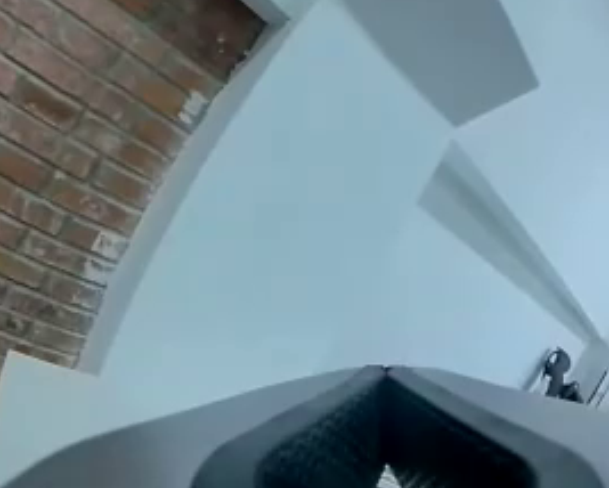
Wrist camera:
**Question:** distance from the point at <315, 350> to the point at <379, 183> (cm)? Tell me briefly.
**Answer:** The real-world distance between the point at <315, 350> and the point at <379, 183> is approximately 38.2 cm.

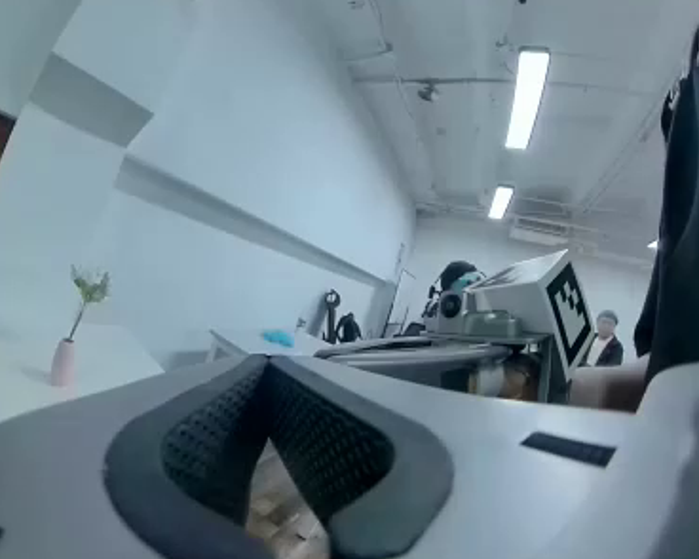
**Question:** distance from the point at <456, 56> to the point at <299, 82> (cm)? Tell me briefly.
**Answer:** The real-world distance between the point at <456, 56> and the point at <299, 82> is approximately 144.7 cm.

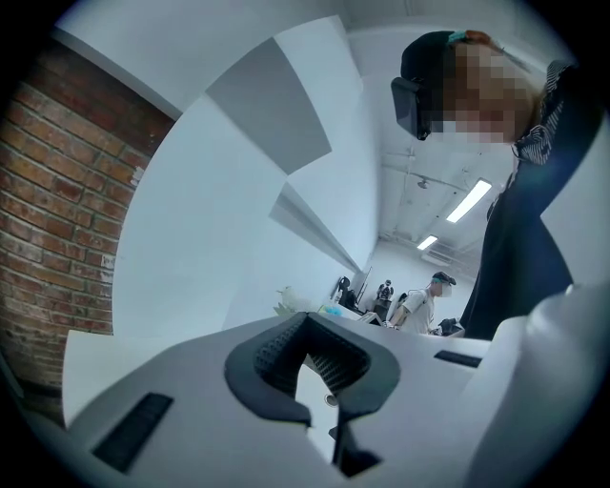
**Question:** distance from the point at <273, 299> to the point at <250, 240> (cm)? Tell me briefly.
**Answer:** The real-world distance between the point at <273, 299> and the point at <250, 240> is approximately 76.3 cm.

